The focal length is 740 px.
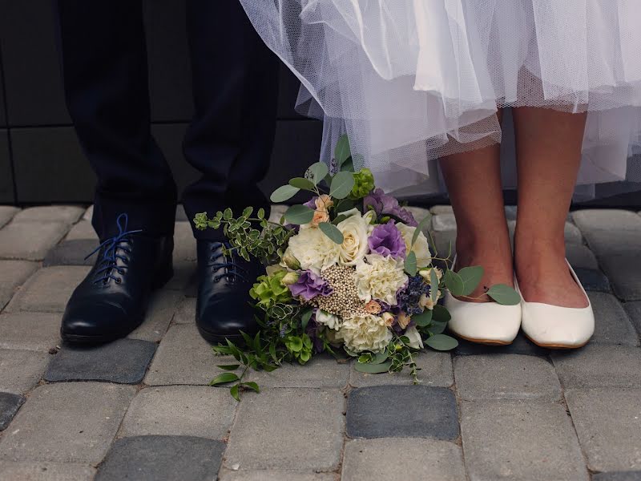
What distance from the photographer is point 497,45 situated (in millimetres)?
1201

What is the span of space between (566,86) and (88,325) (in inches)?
36.3

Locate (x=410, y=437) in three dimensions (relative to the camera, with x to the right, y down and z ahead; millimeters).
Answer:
(134, 293, 1107)

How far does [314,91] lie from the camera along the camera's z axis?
1262 mm

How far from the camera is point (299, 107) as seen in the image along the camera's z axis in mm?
1421

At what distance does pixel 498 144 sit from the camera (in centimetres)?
142

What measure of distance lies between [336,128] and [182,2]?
0.91m

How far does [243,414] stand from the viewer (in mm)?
1178

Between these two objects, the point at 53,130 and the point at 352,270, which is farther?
the point at 53,130

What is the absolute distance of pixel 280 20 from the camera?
1.25 m

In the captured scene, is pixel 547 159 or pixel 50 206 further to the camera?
pixel 50 206

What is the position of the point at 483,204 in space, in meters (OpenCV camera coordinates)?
(0.31, -0.07, 1.41)

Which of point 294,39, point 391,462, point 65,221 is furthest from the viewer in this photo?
point 65,221

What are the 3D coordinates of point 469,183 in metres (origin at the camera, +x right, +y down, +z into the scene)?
(0.28, -0.11, 1.39)

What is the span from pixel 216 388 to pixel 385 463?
342mm

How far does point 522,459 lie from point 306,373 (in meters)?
0.40

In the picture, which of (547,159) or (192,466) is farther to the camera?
(547,159)

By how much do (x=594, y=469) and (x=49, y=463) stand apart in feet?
2.52

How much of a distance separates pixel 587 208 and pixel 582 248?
354 millimetres

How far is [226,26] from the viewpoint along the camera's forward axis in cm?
135

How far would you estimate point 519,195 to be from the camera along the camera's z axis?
1422 mm

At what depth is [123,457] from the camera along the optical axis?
1.08 metres

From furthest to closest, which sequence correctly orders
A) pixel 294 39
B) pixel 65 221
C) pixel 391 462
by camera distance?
1. pixel 65 221
2. pixel 294 39
3. pixel 391 462
